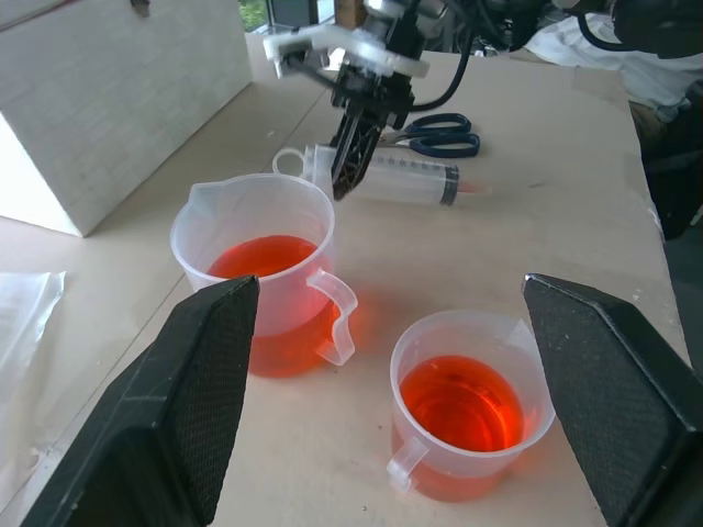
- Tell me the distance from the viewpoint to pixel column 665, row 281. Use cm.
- around 33.2cm
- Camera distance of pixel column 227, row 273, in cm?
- around 27.4cm
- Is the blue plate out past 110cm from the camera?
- This photo doesn't show any blue plate.
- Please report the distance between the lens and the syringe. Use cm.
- around 37.1cm
